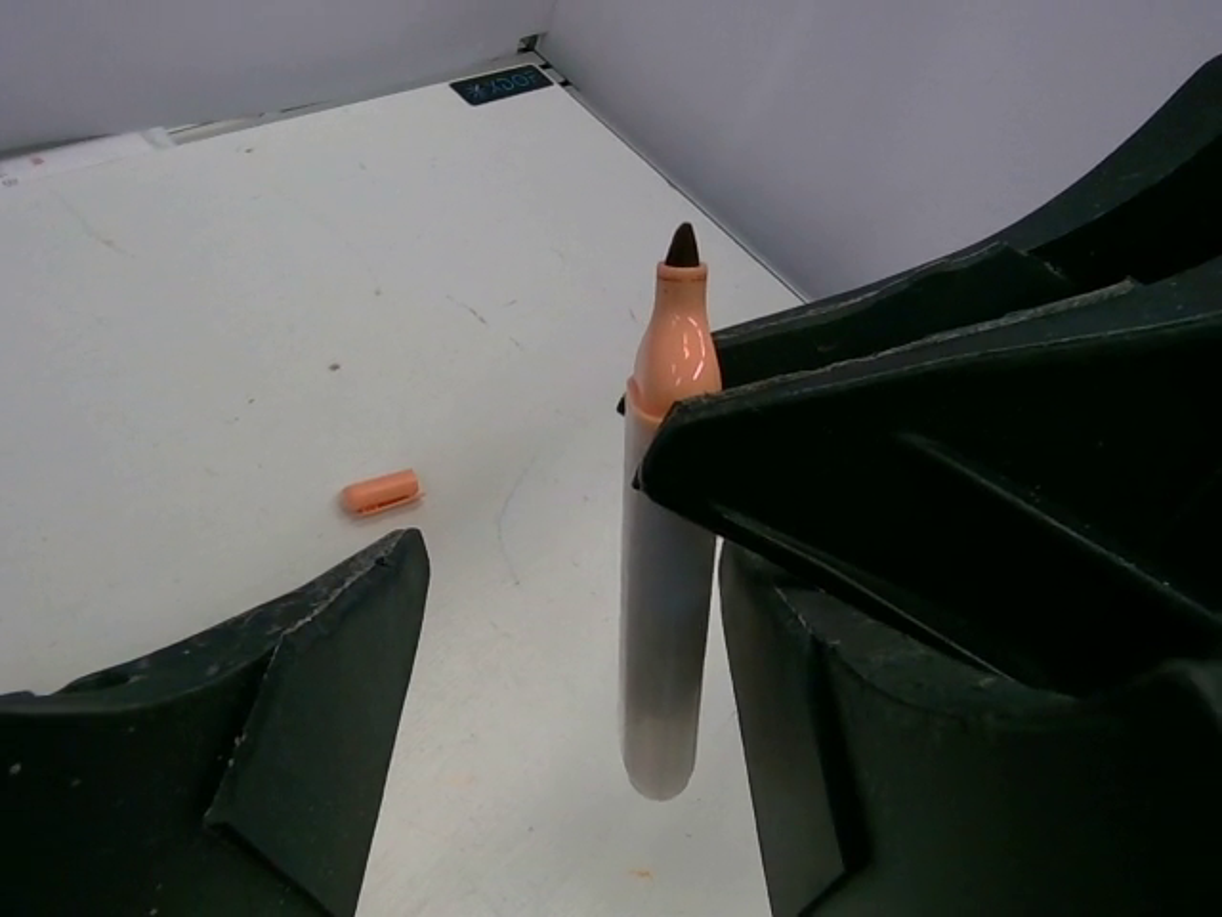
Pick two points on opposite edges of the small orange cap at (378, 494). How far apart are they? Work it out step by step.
True size ≈ 4.5 cm
Edges: (340, 506), (418, 483)
Apparent size = sqrt((418 - 340)^2 + (506 - 483)^2) = 81 px
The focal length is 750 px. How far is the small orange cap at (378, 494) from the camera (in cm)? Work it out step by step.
Distance = focal length * true size / apparent size = 750 * 4.5 / 81 = 41.7 cm
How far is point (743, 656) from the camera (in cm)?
12.2
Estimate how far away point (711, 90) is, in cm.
69.2
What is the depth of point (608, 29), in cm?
73.3
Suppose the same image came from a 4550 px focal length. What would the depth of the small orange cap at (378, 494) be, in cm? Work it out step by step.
Distance = focal length * true size / apparent size = 4550 * 4.5 / 81 = 252.8 cm
